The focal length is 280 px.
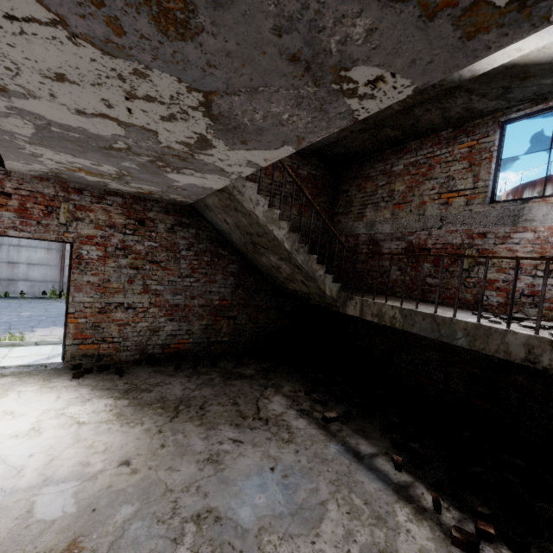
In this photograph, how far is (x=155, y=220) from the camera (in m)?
5.40

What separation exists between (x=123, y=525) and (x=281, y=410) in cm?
240

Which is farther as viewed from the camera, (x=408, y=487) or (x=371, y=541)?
(x=408, y=487)

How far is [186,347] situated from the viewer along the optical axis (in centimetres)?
596

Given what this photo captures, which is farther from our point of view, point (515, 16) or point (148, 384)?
point (148, 384)

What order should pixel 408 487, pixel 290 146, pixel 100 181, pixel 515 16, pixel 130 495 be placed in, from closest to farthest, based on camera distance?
1. pixel 515 16
2. pixel 290 146
3. pixel 130 495
4. pixel 408 487
5. pixel 100 181

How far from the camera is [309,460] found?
321 centimetres

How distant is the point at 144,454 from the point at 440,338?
148 inches

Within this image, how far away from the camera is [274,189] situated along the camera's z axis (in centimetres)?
670

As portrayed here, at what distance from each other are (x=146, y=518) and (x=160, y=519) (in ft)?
0.37

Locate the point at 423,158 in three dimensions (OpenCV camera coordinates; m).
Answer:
(2.98, -2.39, 5.60)

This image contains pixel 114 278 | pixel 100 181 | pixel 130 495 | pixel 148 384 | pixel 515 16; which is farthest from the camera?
pixel 114 278

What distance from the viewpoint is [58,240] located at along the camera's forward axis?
15.3ft

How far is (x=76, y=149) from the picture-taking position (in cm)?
294

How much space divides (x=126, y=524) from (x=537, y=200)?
6219 millimetres

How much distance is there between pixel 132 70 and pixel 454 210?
17.6 ft

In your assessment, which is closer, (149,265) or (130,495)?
(130,495)

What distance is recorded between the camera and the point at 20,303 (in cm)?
1389

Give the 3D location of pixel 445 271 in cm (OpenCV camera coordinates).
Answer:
(311, -9, 509)

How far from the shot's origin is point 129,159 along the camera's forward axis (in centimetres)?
309

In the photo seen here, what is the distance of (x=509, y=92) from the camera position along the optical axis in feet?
13.3

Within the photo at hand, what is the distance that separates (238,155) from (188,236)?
3.48 meters

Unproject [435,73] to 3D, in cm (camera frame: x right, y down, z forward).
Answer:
(74, -96, 130)
